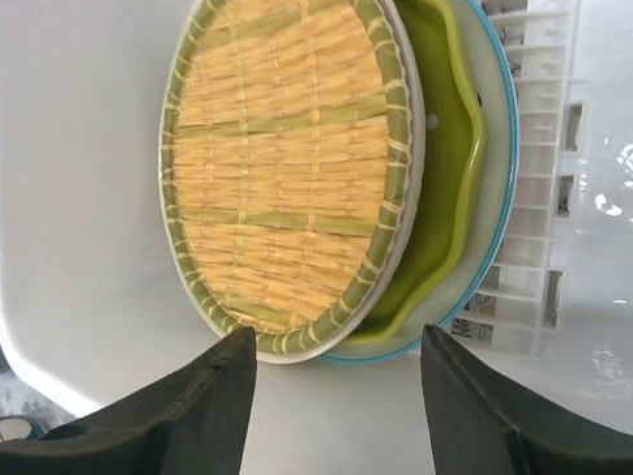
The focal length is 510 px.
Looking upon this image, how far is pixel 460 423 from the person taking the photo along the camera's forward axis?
0.313 ft

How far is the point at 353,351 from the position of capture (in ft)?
0.818

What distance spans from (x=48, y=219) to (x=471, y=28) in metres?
0.251

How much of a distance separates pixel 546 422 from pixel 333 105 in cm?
16.0

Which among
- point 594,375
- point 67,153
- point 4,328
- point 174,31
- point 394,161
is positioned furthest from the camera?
point 174,31

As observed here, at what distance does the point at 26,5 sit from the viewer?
29.2 centimetres

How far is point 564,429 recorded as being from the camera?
0.071 meters

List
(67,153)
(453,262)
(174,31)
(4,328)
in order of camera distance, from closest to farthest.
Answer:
1. (453,262)
2. (4,328)
3. (67,153)
4. (174,31)

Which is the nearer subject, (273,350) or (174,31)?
(273,350)

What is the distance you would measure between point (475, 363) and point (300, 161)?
0.476ft

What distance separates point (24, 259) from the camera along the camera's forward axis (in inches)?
11.74

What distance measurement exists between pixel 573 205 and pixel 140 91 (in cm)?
27.2

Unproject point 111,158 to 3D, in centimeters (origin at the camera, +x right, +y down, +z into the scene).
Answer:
(-13.0, -5.0, 33.5)

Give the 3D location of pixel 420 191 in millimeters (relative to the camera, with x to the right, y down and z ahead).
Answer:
(41, -18, 200)

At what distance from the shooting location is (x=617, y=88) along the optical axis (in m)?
0.220

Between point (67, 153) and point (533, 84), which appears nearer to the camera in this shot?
point (533, 84)

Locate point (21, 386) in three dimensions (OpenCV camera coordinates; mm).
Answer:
(-406, 206, 709)

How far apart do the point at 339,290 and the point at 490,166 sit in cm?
7.7

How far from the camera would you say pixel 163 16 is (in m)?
0.352

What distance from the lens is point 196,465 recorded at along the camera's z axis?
0.088 m

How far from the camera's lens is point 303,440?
20.7 cm

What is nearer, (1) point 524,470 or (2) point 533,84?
(1) point 524,470

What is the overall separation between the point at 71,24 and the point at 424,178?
0.231 meters
